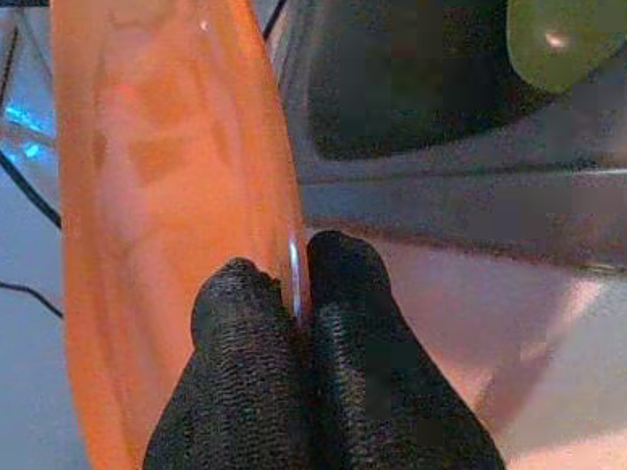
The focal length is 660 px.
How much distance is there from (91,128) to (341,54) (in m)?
0.240

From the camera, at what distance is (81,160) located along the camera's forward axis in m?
0.245

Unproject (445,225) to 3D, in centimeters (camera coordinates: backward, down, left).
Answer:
(-19.6, -0.2, -3.8)

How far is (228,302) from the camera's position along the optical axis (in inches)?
3.18

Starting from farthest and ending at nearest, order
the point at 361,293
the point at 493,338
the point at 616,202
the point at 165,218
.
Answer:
1. the point at 165,218
2. the point at 493,338
3. the point at 616,202
4. the point at 361,293

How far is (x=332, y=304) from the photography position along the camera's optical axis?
8.1cm

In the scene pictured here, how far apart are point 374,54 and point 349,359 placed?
1.301ft

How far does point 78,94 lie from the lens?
0.768 ft

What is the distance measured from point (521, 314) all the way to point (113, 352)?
160 mm

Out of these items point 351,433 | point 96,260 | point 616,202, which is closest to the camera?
point 351,433

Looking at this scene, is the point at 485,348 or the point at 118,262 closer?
the point at 485,348

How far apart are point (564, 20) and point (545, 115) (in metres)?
0.281

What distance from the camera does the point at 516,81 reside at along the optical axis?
0.446 m

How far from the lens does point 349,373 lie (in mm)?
68

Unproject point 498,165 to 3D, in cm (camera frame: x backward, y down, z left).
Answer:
(-17.9, -1.8, -4.8)

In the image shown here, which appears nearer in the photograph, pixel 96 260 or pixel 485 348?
pixel 485 348

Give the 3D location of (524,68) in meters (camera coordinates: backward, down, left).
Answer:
(-0.419, -0.102, -0.128)

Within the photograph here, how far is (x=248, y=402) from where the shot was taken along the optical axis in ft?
0.213

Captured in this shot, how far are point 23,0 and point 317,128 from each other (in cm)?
21.2

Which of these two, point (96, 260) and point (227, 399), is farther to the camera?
point (96, 260)

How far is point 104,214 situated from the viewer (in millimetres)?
241

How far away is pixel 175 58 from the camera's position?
0.179m
